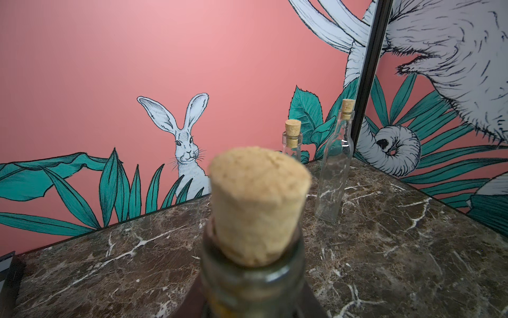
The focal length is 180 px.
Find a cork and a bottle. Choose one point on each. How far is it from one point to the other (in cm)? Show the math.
Cork: pixel (293, 124), depth ≈ 25.8 cm
Bottle: pixel (337, 155), depth ≈ 36.8 cm
Offset in the image plane ≈ 12.6 cm
Depth offset = 36.8 − 25.8 = 11.0 cm
Distance = √(offset in the image plane² + depth offset²) = √(12.6² + 11.0²) = 16.7 cm
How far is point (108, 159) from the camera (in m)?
0.434
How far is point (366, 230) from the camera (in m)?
0.420
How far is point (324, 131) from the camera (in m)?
0.710
